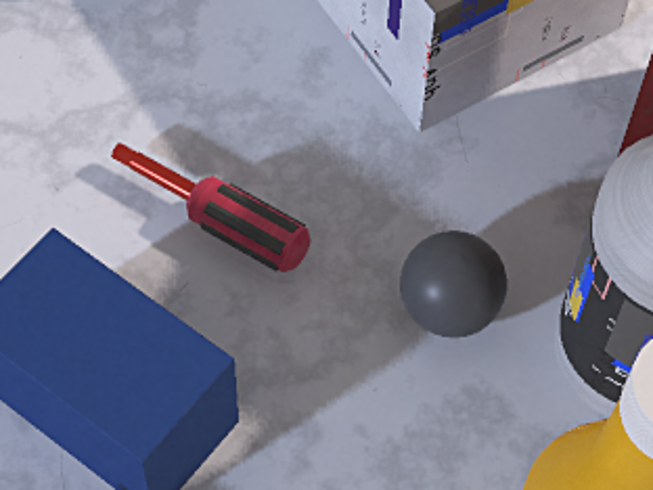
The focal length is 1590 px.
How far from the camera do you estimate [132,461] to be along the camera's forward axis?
56.0 cm

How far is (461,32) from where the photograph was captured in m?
0.642

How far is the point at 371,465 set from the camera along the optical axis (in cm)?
61.7

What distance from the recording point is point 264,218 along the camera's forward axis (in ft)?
2.117

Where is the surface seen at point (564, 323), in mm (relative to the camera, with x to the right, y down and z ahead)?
(93, 31, 621)

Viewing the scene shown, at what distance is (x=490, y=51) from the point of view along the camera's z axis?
0.669 meters

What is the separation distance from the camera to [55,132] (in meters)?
0.689

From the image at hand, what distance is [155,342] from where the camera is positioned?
0.575 metres

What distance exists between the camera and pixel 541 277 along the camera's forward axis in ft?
2.162

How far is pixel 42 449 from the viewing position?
61.8cm
